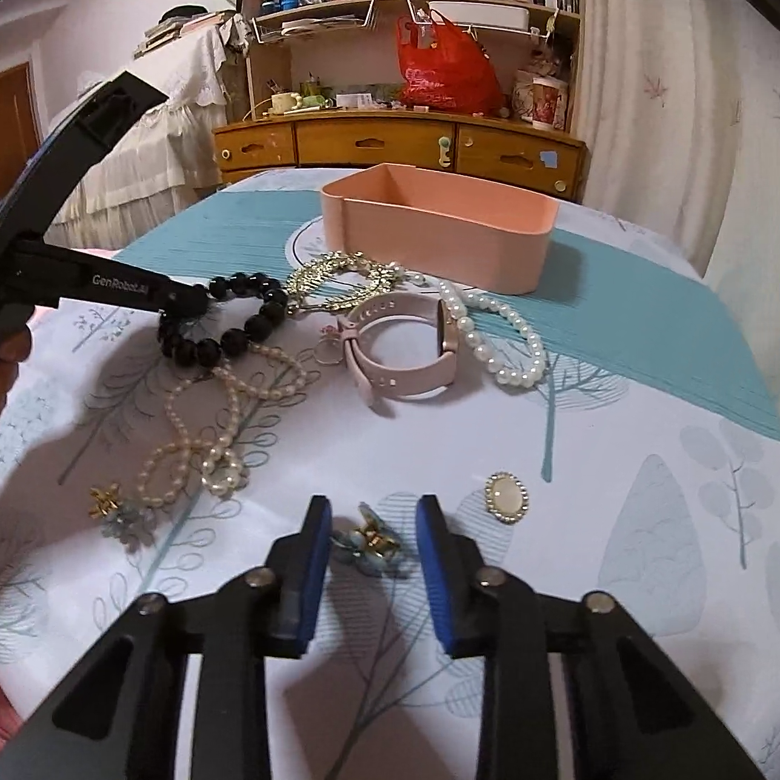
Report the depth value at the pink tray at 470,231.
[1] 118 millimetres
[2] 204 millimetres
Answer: [2]
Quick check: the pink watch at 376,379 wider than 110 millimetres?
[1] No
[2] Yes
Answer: [1]
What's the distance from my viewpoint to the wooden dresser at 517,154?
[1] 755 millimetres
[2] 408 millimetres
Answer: [1]
